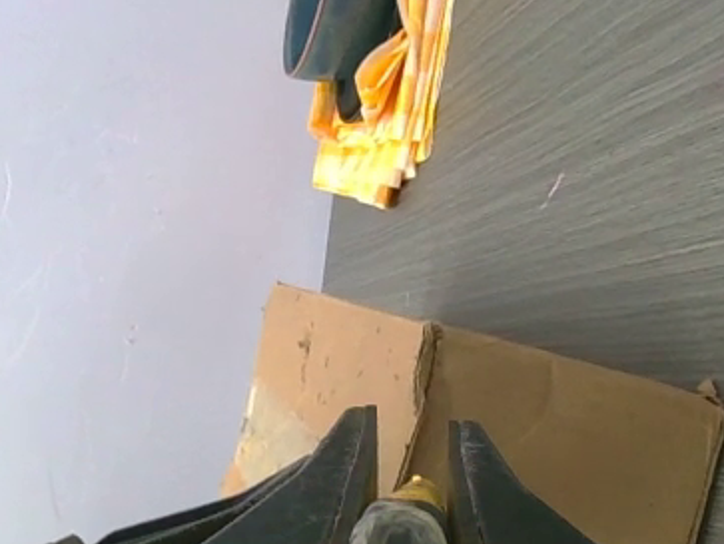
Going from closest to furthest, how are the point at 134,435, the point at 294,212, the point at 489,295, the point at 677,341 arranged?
the point at 677,341 < the point at 489,295 < the point at 134,435 < the point at 294,212

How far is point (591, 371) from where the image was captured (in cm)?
21.5

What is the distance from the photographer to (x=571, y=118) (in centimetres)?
36.9

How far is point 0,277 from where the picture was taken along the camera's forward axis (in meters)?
0.760

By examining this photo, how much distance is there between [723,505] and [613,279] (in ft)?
0.352

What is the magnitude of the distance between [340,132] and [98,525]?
44.2 centimetres

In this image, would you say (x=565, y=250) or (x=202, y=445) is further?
(x=202, y=445)

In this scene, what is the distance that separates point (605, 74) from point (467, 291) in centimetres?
15.0

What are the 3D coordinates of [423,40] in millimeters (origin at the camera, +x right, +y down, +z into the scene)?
(44, -159, 555)

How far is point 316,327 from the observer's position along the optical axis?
343 mm

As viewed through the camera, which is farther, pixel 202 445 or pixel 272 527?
pixel 202 445

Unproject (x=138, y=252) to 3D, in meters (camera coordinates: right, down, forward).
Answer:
(-0.219, -0.018, 0.798)

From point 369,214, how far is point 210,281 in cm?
23.2

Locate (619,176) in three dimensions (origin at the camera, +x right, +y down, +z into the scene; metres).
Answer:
(0.108, -0.040, 0.324)

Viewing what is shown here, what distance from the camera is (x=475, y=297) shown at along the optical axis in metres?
0.438

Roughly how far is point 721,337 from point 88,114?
69.1cm

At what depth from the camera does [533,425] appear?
8.42 inches

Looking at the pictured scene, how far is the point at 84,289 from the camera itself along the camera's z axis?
780 millimetres

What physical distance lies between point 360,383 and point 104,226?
0.584m

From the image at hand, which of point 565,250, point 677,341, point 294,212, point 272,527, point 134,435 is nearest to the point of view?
point 272,527

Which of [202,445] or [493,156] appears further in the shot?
[202,445]

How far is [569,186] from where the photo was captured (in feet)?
1.181

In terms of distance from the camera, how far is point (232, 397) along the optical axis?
2.655ft
